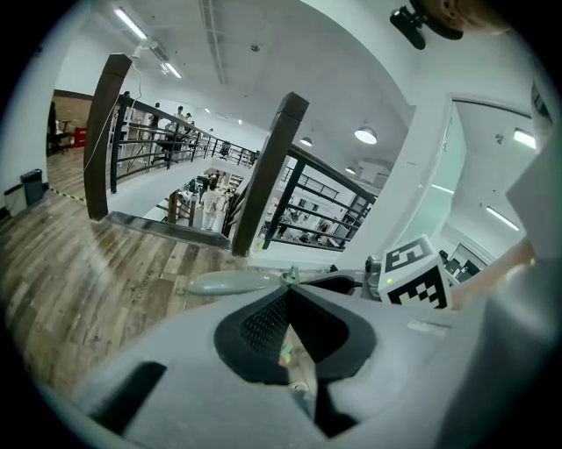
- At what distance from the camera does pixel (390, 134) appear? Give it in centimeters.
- 275.7 centimeters
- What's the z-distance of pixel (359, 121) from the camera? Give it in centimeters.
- 304.6 centimeters
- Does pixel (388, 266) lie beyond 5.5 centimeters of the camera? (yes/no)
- yes
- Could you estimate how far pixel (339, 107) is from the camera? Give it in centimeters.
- 294.2 centimeters
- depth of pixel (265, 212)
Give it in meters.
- 1.095 meters
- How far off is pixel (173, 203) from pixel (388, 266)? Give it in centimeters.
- 347.9 centimeters
